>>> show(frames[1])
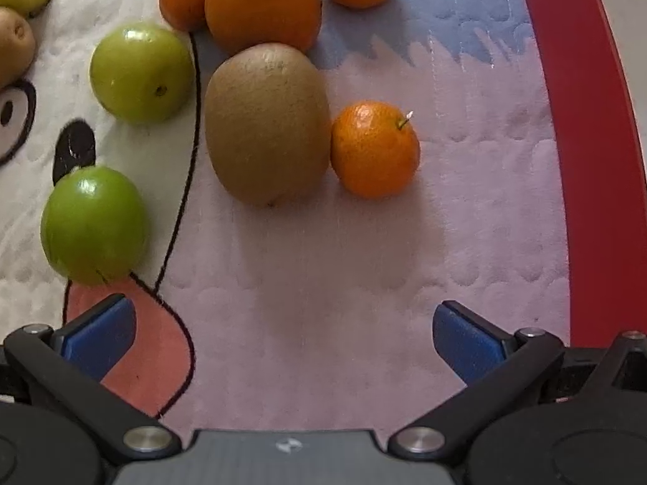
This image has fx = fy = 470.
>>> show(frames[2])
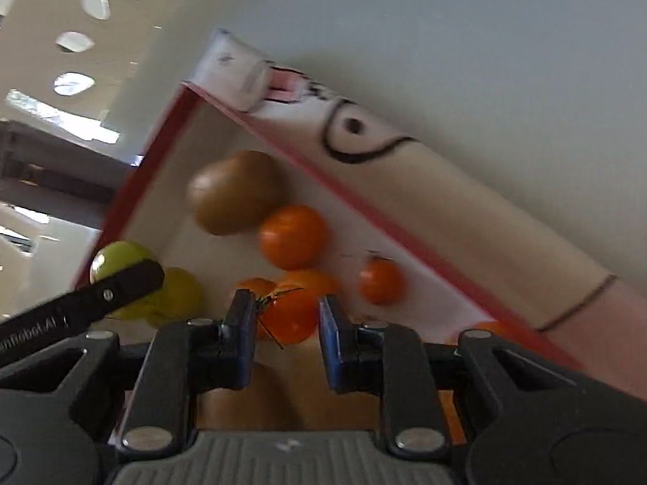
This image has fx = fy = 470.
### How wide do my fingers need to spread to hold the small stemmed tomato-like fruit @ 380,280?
Roughly 2.5 cm.

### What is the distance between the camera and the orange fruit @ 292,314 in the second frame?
Roughly 24.3 cm from the viewpoint.

